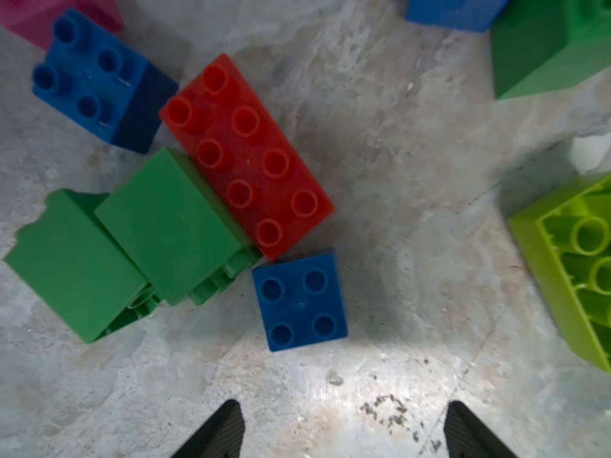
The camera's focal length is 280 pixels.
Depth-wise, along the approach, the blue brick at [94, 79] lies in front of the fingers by 0.05 m.
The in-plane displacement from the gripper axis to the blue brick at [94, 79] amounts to 0.09 m to the left and 0.09 m up.
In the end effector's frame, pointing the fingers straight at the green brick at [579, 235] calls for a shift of 0.09 m to the right and 0.05 m up.
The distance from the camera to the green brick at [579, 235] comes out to 0.11 m.
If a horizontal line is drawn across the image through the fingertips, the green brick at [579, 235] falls above it.
